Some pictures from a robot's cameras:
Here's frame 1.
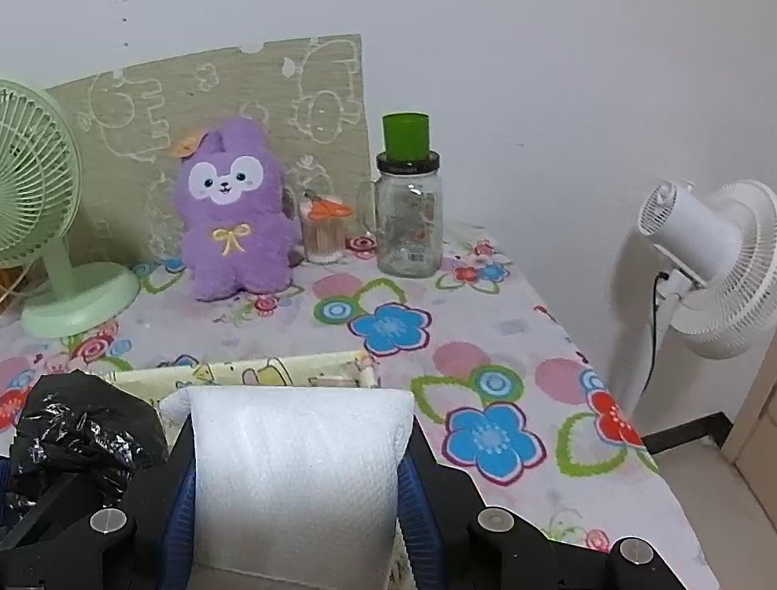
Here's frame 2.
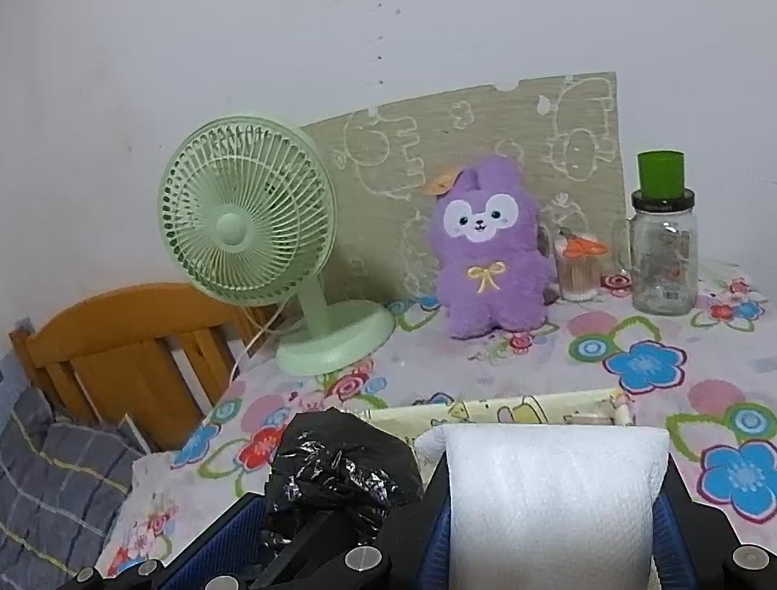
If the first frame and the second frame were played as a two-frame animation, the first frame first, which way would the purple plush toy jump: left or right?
right
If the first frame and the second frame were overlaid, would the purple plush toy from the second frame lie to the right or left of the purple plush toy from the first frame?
right
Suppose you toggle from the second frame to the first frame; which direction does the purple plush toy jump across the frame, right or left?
left
